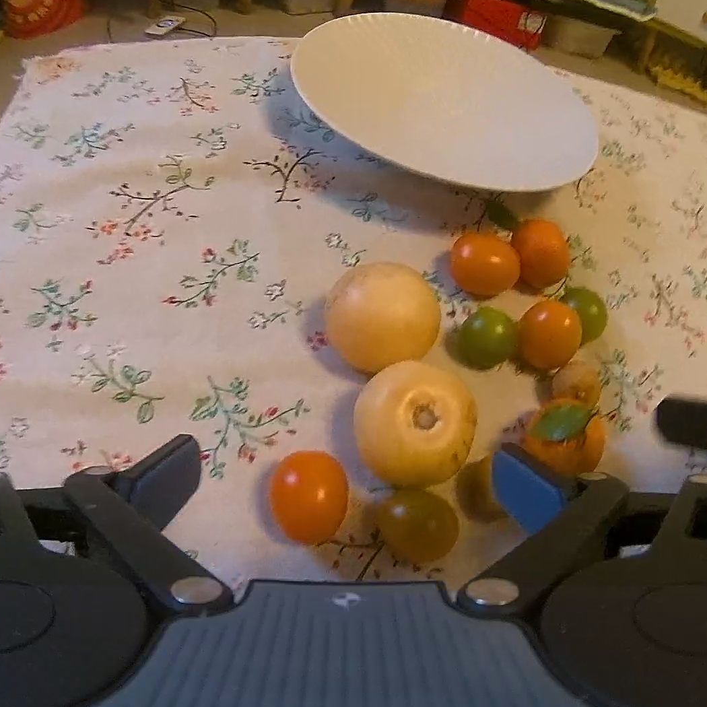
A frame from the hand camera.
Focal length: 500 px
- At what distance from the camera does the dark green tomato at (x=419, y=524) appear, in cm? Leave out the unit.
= 17.6
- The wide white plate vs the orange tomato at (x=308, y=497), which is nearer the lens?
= orange tomato
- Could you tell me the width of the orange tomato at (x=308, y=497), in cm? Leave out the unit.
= 3.1
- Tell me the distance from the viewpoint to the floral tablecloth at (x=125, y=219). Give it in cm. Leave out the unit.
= 25.2
